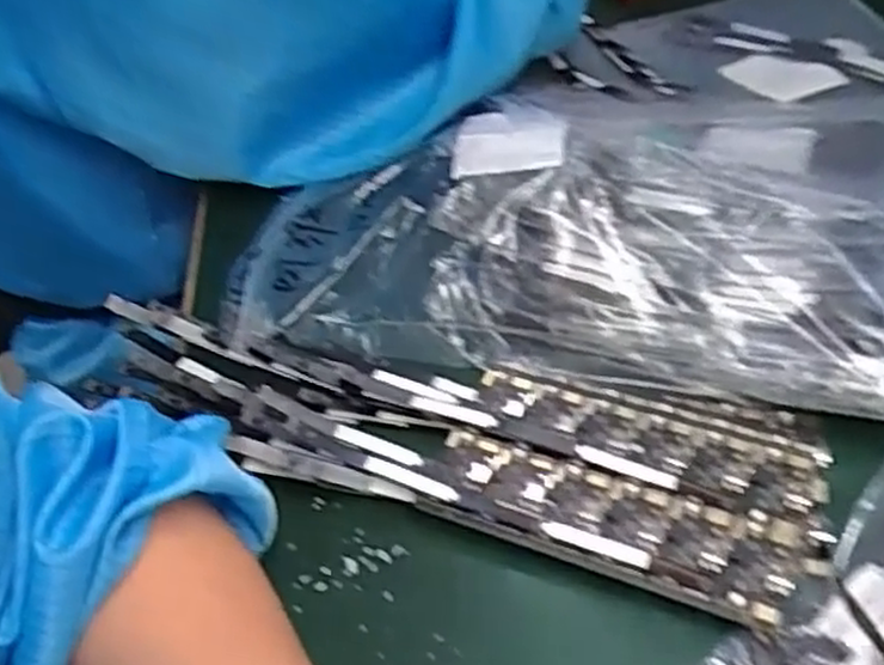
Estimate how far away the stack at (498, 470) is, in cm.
36.3
